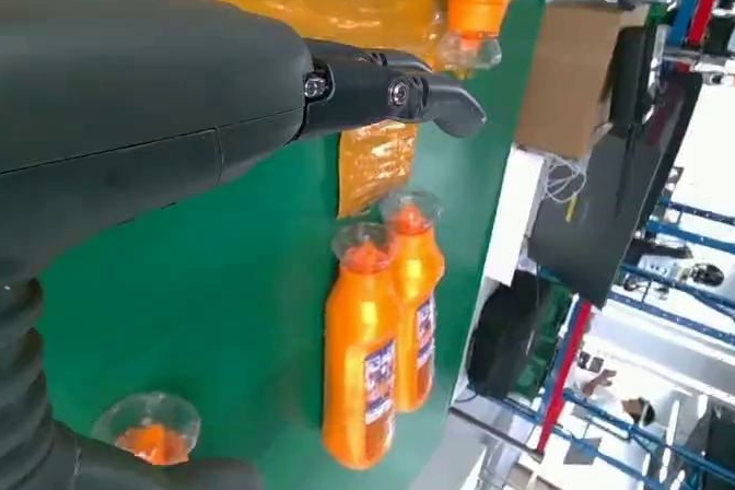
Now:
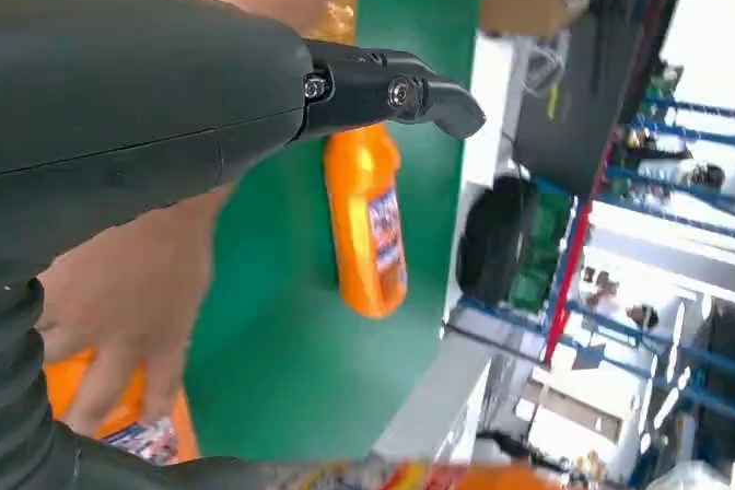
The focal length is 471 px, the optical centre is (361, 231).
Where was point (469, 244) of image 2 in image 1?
[482, 334]
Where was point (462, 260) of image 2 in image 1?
[473, 348]
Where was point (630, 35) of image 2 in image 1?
[651, 159]
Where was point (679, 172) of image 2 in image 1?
[679, 269]
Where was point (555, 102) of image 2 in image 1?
[573, 207]
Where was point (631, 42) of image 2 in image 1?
[652, 164]
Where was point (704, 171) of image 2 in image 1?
[703, 270]
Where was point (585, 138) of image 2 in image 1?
[602, 245]
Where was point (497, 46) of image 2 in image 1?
[529, 160]
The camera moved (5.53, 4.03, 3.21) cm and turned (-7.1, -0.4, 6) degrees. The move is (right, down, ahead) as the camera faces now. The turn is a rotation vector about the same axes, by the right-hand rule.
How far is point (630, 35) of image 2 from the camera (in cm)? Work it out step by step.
In image 1: (651, 159)
Lens distortion: small
With the camera's turn undone = (651, 159) rotated by (7.1, 0.4, -6) degrees = (652, 66)
Disparity in y = 66 − 35 = 31 px
Pixels from centre = 66 − 231 = -165 px
Depth = (focal length × move down − pixels from centre × move ahead) ÷ disparity = (471 × 4.03 − (-165) × 3.21) ÷ 31 = (1898.13 − (-529.65)) ÷ 31 = 2427.78 ÷ 31 = 78.3 cm
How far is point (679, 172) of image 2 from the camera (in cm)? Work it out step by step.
In image 1: (679, 269)
Lens distortion: small
With the camera's turn undone = (679, 269) rotated by (7.1, 0.4, -6) degrees = (684, 177)
Disparity in x = 684 − 679 = 5 px, too small to triangulate
Depth by eye ≈ 400.5 cm
